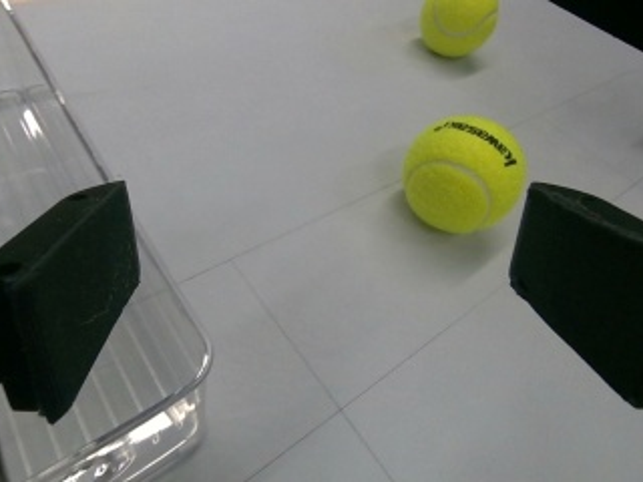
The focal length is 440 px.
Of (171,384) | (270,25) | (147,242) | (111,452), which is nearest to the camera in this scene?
(111,452)

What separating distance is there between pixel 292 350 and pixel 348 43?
302mm

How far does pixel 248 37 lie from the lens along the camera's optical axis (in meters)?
0.362

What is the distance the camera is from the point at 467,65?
1.355ft

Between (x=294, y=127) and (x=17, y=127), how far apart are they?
0.554 ft

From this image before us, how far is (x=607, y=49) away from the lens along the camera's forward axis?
19.76 inches

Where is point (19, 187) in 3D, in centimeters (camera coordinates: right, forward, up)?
(-15.6, 21.3, 2.7)

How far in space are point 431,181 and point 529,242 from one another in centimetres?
14.8

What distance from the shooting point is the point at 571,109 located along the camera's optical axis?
40.2cm

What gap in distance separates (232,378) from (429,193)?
0.139 meters

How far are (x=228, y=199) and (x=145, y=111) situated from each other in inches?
3.61

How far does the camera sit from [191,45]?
337 mm

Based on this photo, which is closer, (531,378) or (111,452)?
(111,452)

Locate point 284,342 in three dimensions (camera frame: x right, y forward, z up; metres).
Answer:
(-0.017, 0.196, -0.046)

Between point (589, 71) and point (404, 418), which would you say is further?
point (589, 71)

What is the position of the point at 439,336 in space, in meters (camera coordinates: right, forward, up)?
(0.058, 0.219, -0.047)

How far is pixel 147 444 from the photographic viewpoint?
156 mm

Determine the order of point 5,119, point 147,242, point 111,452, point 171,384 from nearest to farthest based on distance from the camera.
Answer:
point 111,452 < point 171,384 < point 147,242 < point 5,119

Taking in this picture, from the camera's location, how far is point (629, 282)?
0.231 ft

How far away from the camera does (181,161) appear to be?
25.2 cm

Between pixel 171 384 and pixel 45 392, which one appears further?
pixel 171 384

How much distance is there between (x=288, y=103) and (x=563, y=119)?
0.246 meters

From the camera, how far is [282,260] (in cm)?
22.5
